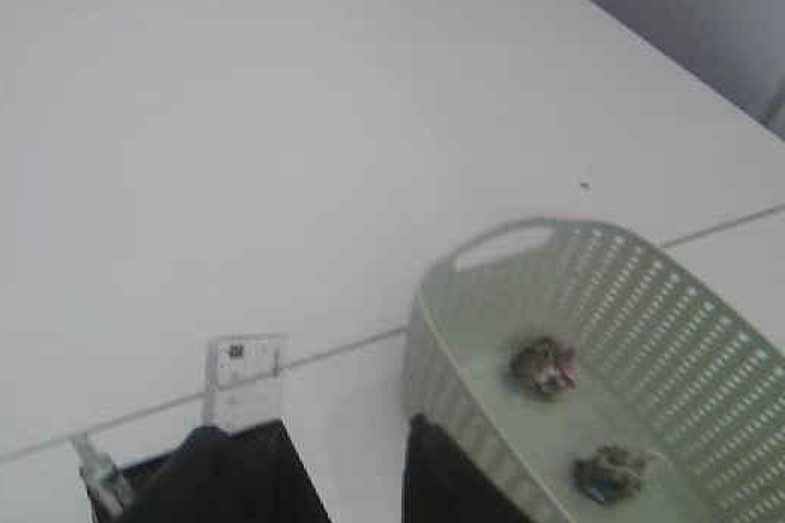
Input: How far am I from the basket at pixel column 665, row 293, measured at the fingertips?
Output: 33.9 cm
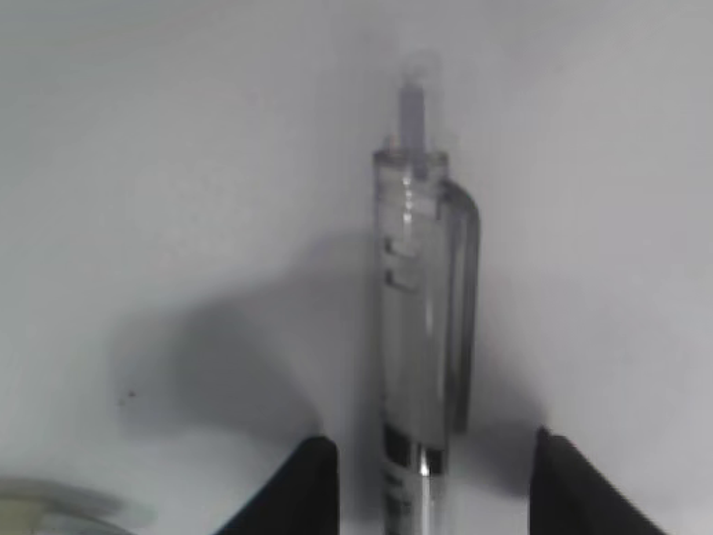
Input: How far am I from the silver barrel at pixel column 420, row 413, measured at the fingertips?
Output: 2.0 cm
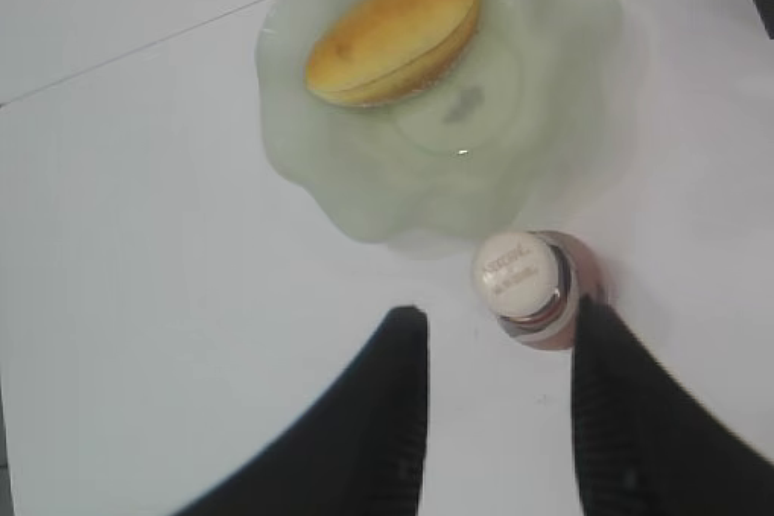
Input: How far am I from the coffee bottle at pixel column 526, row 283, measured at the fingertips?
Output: 15.6 cm
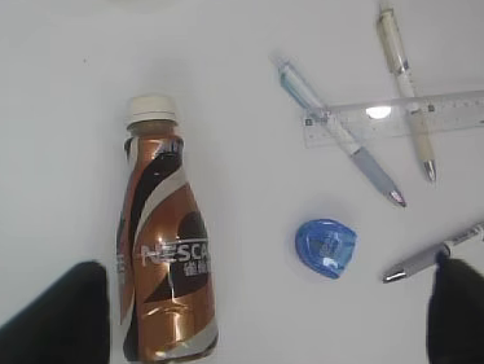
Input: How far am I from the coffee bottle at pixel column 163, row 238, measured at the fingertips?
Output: 26.5 cm
